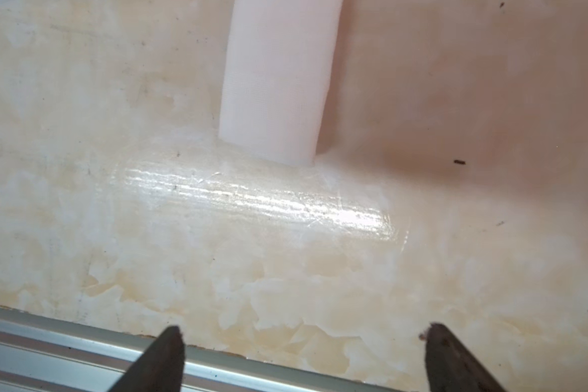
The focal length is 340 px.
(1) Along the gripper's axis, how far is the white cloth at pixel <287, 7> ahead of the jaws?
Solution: approximately 10.2 centimetres
